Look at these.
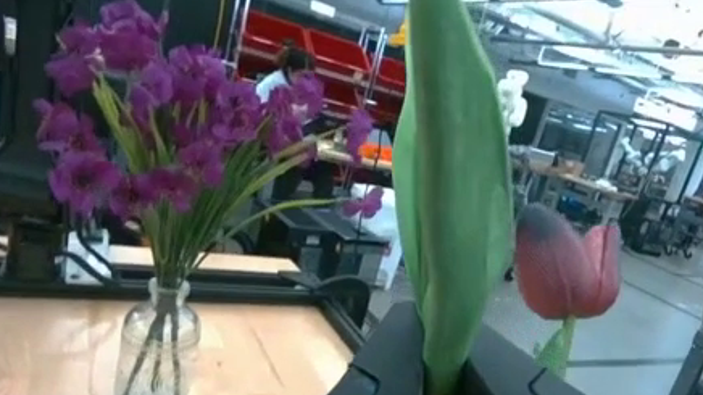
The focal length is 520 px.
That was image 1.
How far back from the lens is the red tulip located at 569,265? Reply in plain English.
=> The distance between the camera and the red tulip located at 569,265 comes out to 197 millimetres.
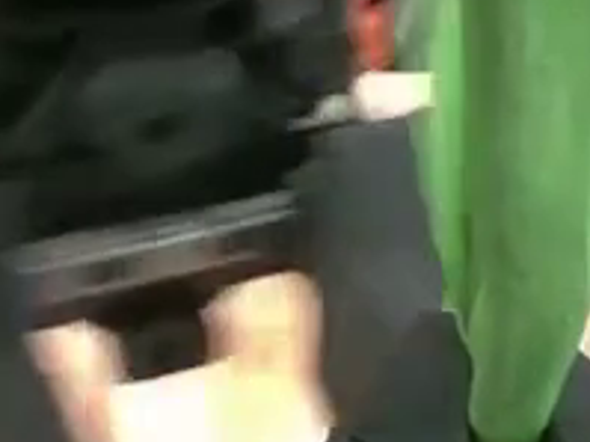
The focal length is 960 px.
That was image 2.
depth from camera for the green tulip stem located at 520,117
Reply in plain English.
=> The green tulip stem located at 520,117 has a depth from the camera of 77 millimetres.
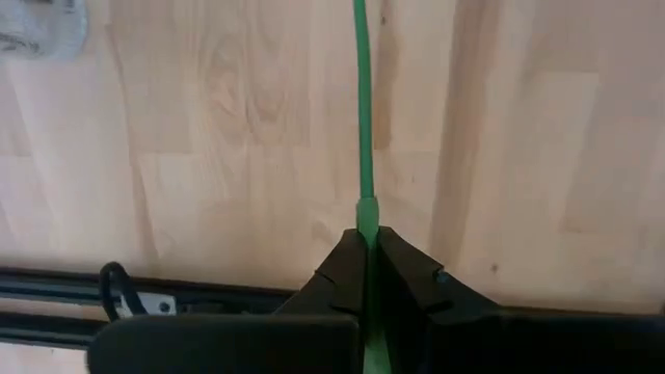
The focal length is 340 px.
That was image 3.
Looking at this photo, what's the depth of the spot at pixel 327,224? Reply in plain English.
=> Seen from the camera, the spot at pixel 327,224 lies at a depth of 270 millimetres.
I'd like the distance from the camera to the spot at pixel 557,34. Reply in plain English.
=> Looking through the camera, the spot at pixel 557,34 is about 209 millimetres away.
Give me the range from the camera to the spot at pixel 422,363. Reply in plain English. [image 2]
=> Relative to the camera, the spot at pixel 422,363 sits at a depth of 89 millimetres.
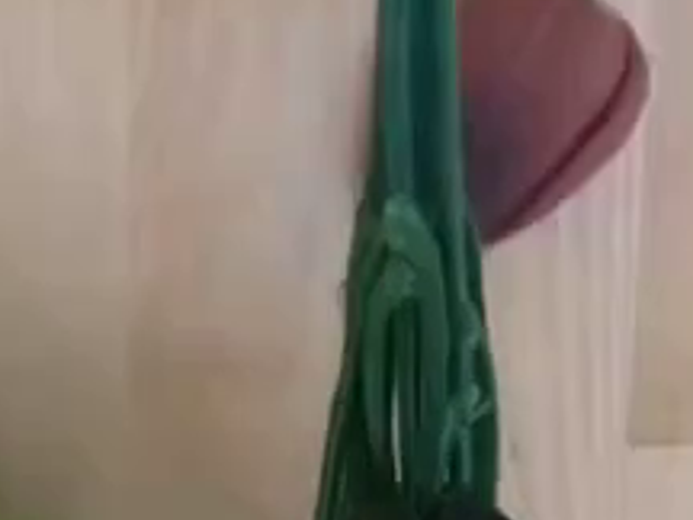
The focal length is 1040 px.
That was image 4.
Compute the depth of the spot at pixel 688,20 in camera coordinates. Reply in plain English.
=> In camera coordinates, the spot at pixel 688,20 has a depth of 195 millimetres.
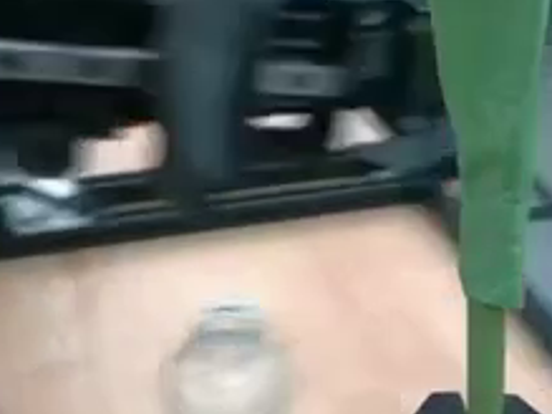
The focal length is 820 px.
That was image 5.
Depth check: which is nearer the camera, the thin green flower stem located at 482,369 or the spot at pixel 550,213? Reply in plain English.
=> The nearer to the camera, of the thin green flower stem located at 482,369 and the spot at pixel 550,213, is the thin green flower stem located at 482,369.
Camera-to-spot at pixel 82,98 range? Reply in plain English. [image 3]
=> The spot at pixel 82,98 sits 257 millimetres from the camera.
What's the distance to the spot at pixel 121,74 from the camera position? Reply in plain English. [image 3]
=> The z-distance from the camera to the spot at pixel 121,74 is 248 millimetres.
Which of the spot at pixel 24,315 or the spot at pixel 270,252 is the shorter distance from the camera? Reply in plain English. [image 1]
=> Looking at the spot at pixel 24,315 and the spot at pixel 270,252, the camera sits closer to the spot at pixel 24,315.
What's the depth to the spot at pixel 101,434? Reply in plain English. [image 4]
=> The camera is separated from the spot at pixel 101,434 by 167 millimetres.
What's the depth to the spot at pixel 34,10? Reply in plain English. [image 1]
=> The camera is separated from the spot at pixel 34,10 by 541 millimetres.
